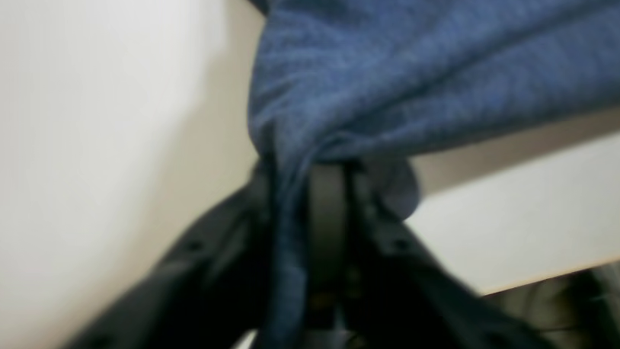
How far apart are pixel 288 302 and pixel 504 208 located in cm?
12.6

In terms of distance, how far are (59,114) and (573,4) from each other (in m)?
0.278

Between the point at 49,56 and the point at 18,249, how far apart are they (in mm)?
130

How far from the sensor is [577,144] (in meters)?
0.177

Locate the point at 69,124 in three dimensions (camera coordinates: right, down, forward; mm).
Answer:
(-153, -31, 263)

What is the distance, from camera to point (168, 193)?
240 millimetres

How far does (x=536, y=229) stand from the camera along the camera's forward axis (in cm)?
17.9

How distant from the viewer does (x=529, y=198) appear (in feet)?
0.594

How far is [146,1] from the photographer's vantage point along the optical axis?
0.250 m

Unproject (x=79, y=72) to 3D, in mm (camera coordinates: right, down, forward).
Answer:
(-145, -64, 263)

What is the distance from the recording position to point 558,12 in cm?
14.5

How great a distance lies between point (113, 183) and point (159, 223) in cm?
4.1

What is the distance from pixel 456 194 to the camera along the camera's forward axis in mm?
190

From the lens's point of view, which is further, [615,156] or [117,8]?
[117,8]

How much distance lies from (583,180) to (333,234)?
0.134 metres

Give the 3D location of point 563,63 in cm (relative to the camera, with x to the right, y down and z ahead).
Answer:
(8.5, -3.7, 14.3)

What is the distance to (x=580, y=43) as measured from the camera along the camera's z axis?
0.145m

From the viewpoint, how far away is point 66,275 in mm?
259

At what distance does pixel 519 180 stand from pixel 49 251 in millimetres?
278

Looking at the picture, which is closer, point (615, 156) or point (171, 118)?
point (615, 156)
